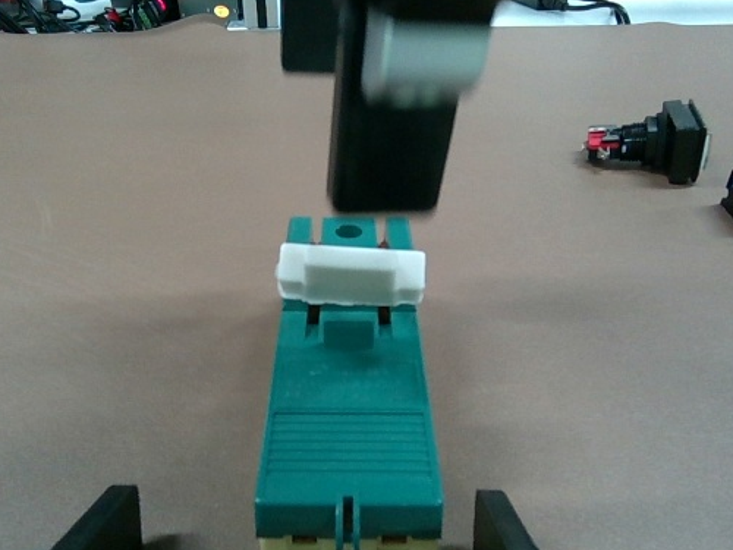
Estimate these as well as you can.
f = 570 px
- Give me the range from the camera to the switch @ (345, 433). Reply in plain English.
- The switch @ (345, 433) appears at a camera distance of 14.0 cm.
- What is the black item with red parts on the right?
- A push button switch
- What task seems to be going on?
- Robot manipulating a knife switch
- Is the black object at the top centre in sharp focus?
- No, it's blurry
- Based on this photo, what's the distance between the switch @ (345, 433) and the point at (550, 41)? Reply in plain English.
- The straight-line distance between the switch @ (345, 433) and the point at (550, 41) is 59.1 cm.
